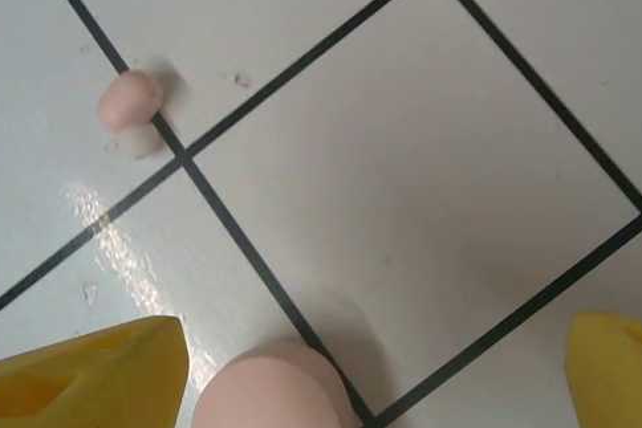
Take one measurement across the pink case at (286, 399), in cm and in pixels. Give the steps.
Actual size: about 4.3 cm
Endpoints: (198, 399), (348, 399)
Apparent size = 348 - 198 = 150 px
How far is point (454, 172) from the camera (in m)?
0.156
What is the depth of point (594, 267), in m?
0.148
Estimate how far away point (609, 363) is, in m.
0.078
